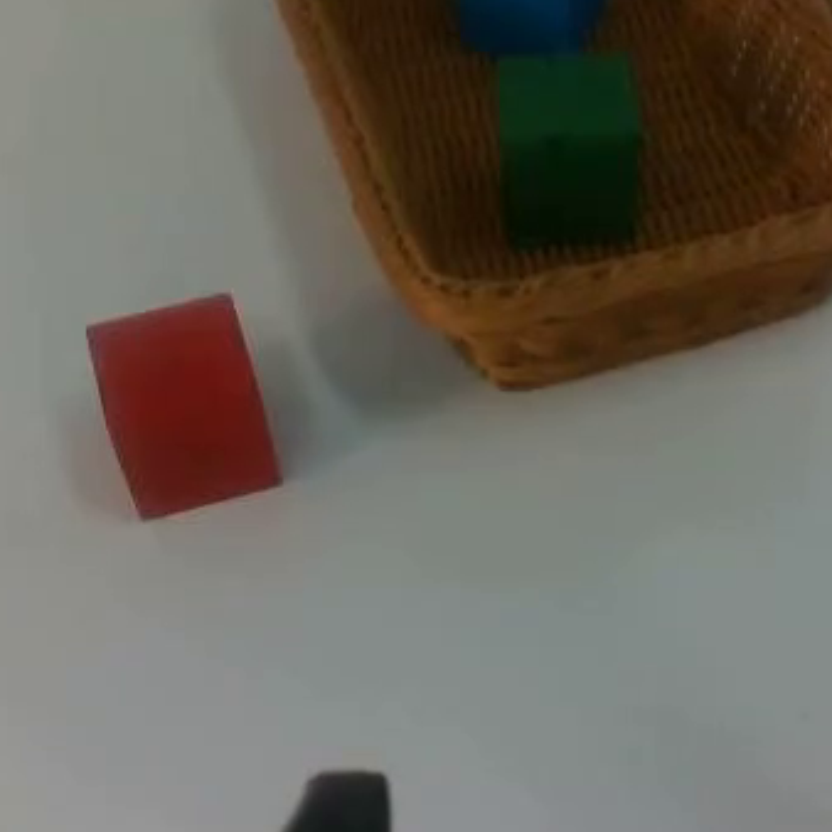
> Based on this photo, what's the distance between the red cube @ (180, 402) and the basket @ (668, 294)?
1: 421 mm 2: 258 mm 3: 159 mm
3
> Would a ruler show the red cube as wider than 22 mm?
1: Yes 2: No
1
